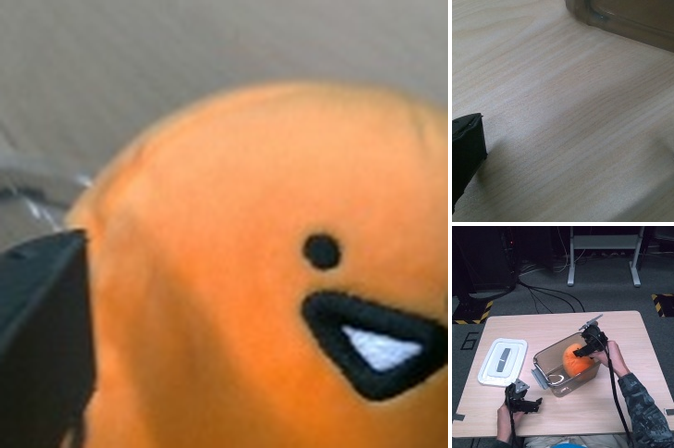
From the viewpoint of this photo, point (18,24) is 291 millimetres away.
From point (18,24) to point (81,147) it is 63 millimetres.
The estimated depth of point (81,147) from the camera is 268 millimetres.
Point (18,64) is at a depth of 285 millimetres.
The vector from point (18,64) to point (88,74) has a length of 28 millimetres.
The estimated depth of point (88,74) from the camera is 279 millimetres.
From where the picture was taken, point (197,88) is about 272 millimetres away.
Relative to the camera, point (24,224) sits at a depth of 261 millimetres.
